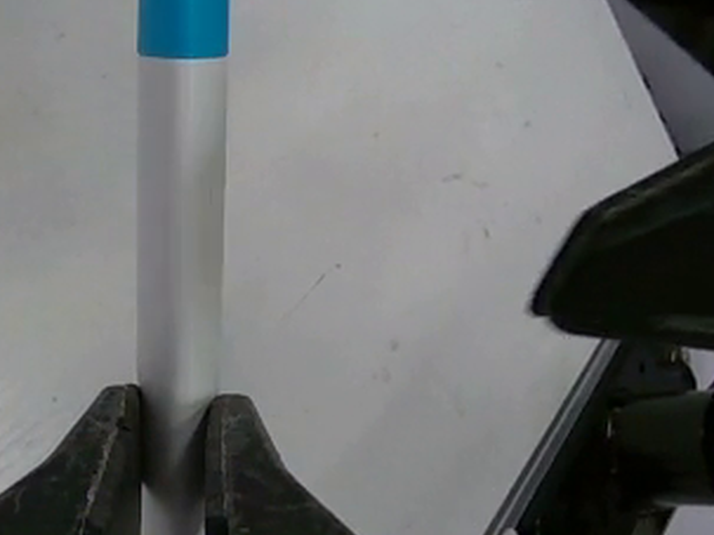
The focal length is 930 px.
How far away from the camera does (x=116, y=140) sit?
1.117 feet

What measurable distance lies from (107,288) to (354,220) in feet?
0.456

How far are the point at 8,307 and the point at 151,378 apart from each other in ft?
0.592

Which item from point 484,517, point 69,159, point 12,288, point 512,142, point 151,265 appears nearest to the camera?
point 151,265

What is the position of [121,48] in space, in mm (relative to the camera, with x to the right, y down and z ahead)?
(-90, -84, 350)

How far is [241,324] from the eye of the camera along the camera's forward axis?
1.214ft

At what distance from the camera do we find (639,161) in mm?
647

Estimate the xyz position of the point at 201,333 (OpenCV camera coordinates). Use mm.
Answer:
(-23, 10, 136)

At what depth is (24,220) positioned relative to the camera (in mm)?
306

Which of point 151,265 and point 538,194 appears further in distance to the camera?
point 538,194

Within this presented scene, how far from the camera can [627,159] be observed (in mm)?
633

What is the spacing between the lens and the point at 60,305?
0.311 meters

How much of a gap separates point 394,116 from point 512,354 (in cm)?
14.0

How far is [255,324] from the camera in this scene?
37.6 centimetres

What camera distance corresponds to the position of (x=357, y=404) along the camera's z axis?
410mm

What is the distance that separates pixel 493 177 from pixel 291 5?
15.5 cm

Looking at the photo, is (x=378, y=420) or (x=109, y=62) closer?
(x=109, y=62)

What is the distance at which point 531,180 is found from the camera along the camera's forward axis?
0.544 meters

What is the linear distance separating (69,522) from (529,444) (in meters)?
0.434

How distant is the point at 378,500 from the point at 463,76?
233 mm

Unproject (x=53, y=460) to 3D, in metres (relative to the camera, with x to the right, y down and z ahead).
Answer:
(-0.036, 0.023, 0.106)

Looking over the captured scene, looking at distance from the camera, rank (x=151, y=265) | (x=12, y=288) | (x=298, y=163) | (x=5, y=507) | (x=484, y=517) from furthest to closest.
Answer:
1. (x=484, y=517)
2. (x=298, y=163)
3. (x=12, y=288)
4. (x=151, y=265)
5. (x=5, y=507)

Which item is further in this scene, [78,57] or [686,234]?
[78,57]
